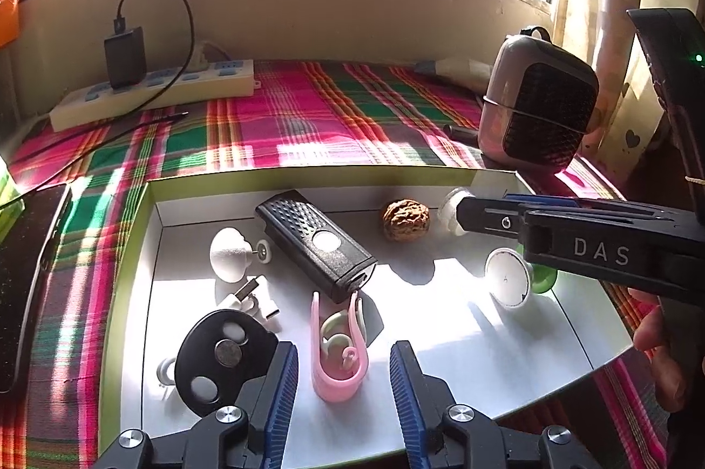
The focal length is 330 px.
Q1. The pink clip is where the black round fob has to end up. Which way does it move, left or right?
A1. right

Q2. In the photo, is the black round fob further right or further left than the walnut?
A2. left

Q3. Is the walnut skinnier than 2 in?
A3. Yes

